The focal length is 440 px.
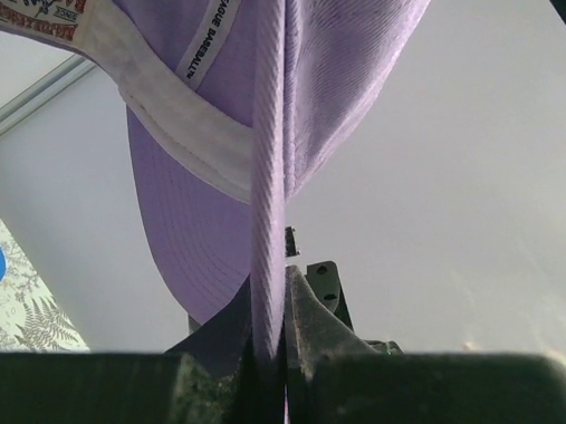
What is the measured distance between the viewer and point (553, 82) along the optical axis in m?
0.703

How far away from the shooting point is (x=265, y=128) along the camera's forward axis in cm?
9.2

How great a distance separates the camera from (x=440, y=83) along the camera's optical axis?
71.4 cm

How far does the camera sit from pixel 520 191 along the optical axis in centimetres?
71.6

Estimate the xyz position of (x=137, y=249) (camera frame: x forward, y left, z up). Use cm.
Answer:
(77.6, 26.0, -6.7)

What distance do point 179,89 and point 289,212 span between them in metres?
0.574

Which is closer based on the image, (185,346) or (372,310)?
(185,346)

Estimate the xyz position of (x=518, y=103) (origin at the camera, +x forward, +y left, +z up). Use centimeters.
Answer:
(70.8, -38.8, 17.9)

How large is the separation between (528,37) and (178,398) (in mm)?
838

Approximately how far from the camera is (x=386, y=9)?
119 mm

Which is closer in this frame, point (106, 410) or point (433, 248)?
point (106, 410)

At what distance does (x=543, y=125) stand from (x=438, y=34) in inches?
9.03

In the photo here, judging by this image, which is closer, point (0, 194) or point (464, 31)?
point (464, 31)

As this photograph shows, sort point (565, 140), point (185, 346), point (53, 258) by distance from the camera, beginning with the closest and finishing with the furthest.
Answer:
point (185, 346)
point (565, 140)
point (53, 258)

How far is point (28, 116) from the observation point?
0.771m

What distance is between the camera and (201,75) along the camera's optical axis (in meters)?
0.171

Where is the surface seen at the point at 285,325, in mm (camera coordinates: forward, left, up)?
(94, -1, -25)

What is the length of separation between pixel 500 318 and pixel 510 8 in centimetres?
51.5

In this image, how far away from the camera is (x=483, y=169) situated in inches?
28.27

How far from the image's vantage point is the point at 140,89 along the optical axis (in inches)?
6.88

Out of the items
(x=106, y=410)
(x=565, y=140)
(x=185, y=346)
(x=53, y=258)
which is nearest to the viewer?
(x=106, y=410)

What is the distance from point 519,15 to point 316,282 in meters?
0.663

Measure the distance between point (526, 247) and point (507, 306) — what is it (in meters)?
0.106
